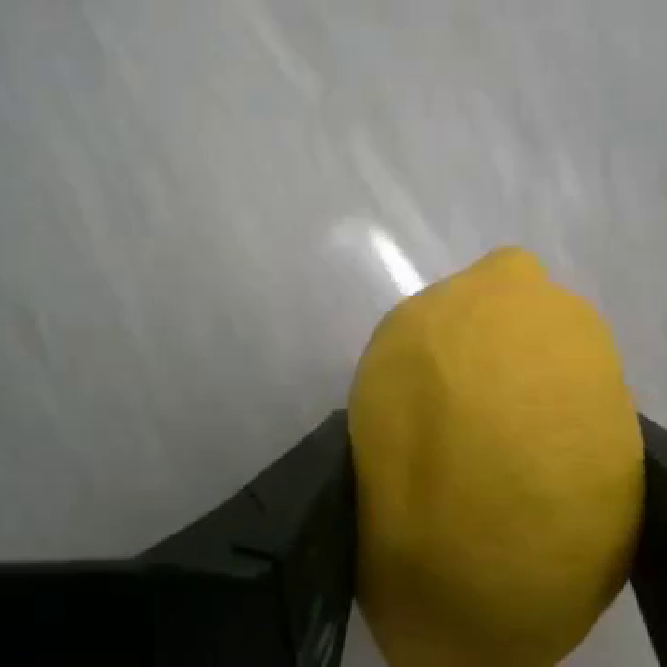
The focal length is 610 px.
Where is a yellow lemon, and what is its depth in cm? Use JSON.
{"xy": [497, 441], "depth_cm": 7.6}
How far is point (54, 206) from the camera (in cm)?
13.0
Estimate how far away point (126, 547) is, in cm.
12.4
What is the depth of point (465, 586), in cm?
7.7
